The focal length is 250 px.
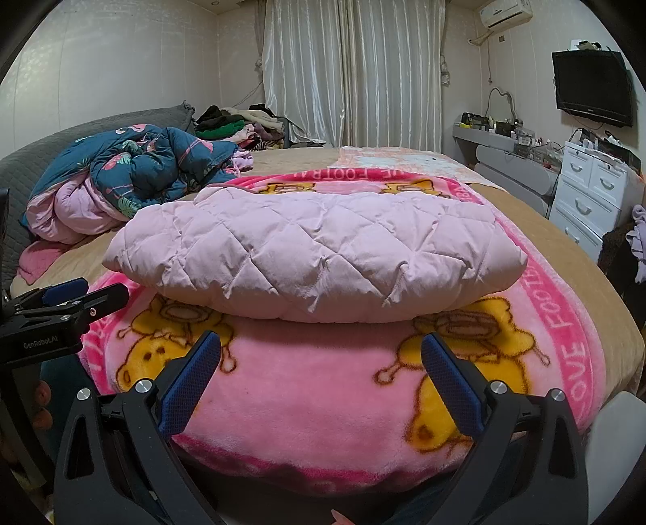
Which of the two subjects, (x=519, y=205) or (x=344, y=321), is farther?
(x=519, y=205)

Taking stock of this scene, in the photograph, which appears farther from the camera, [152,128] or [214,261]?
[152,128]

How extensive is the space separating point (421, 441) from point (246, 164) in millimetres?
1315

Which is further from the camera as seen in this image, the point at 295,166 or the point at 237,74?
the point at 237,74

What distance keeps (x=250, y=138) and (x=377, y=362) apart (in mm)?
2293

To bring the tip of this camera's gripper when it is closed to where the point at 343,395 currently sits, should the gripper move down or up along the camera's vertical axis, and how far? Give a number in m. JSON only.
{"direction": "down", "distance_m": 0.087}

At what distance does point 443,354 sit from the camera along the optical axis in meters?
0.09

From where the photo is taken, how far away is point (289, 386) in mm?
224

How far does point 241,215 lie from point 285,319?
0.481 ft

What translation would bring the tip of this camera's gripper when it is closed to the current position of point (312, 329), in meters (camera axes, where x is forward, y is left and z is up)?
(0.147, 0.011, -0.036)

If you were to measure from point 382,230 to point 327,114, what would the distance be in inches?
109.69

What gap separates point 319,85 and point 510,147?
2124 mm

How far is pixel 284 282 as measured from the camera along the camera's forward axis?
24.5 centimetres

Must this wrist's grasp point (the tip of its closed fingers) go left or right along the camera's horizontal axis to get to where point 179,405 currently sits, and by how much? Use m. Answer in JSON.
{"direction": "left", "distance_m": 0.052}

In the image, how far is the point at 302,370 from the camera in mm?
237

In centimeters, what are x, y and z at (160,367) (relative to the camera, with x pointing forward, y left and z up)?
(24.0, 19.8, -12.6)

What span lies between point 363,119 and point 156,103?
2190mm

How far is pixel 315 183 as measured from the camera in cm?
81.7

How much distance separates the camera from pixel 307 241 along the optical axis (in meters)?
0.26

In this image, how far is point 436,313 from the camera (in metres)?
0.28

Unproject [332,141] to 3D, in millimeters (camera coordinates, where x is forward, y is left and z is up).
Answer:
(2618, -131, 1439)

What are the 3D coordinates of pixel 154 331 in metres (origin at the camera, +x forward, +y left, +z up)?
(0.283, 0.236, -0.093)

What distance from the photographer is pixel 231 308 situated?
0.879 feet

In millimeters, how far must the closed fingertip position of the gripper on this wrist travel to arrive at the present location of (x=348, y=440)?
129

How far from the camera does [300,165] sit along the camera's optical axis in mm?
1190

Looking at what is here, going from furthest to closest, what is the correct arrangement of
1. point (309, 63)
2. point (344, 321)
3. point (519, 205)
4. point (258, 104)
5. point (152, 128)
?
point (258, 104) → point (309, 63) → point (152, 128) → point (519, 205) → point (344, 321)

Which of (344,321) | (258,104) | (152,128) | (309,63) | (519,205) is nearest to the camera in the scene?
(344,321)
